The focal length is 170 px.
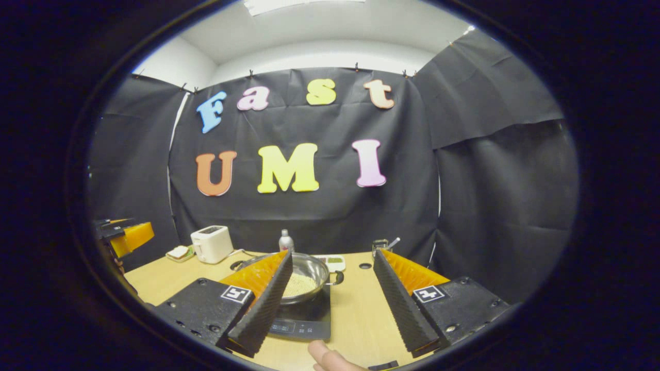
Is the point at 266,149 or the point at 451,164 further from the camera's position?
the point at 266,149

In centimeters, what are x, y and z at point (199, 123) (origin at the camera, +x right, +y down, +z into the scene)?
(-93.4, -53.0, 78.9)

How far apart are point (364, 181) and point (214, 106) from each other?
47.85 inches

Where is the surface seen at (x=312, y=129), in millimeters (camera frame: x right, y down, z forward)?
(-111, -401, 916)

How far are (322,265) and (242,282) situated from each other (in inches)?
16.39

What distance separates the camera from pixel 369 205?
89.1cm

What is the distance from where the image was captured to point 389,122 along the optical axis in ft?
2.927

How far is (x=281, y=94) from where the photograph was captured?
918mm

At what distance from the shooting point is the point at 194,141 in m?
0.782

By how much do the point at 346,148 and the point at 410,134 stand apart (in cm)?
43.0

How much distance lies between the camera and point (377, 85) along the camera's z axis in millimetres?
925

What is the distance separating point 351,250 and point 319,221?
0.270 m

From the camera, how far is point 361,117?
0.911 m

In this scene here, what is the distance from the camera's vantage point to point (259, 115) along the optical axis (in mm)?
898

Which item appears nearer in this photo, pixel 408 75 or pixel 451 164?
pixel 451 164

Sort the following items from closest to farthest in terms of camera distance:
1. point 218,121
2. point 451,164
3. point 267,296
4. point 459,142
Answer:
point 267,296 → point 459,142 → point 451,164 → point 218,121

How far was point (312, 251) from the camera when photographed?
88.2 cm
